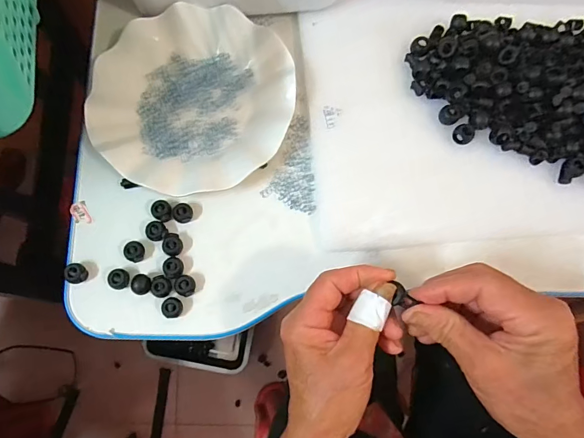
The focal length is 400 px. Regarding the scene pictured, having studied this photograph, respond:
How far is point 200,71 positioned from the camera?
38.4 cm

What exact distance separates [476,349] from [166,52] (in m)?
0.368

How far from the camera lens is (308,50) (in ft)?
1.339

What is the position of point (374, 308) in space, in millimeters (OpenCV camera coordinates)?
(55, 61, 269)

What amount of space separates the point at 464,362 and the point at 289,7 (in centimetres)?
35.2

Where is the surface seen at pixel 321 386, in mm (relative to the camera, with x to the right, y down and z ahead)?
(18, 109, 249)

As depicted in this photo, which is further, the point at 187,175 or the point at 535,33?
the point at 535,33

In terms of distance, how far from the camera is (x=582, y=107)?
0.375 meters

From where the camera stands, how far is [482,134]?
392 mm

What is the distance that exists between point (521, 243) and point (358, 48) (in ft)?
0.781

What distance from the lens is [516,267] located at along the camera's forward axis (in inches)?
14.69

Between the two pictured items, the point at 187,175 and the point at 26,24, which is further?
the point at 187,175

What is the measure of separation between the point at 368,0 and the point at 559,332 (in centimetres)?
34.4

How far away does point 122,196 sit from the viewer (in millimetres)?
351

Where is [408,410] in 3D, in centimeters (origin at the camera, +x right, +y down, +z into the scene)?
(14.4, 24.0, 48.5)

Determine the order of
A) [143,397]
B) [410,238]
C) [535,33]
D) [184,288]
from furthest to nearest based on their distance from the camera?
[143,397]
[535,33]
[410,238]
[184,288]

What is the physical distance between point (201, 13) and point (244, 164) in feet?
0.516

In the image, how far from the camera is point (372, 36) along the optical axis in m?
0.412

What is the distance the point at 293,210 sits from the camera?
364mm

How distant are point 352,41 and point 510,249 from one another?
0.246 m

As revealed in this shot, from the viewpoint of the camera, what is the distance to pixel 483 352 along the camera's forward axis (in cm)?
24.7

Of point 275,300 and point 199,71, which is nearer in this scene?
point 275,300

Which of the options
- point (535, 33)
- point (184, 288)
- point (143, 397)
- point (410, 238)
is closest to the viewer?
point (184, 288)
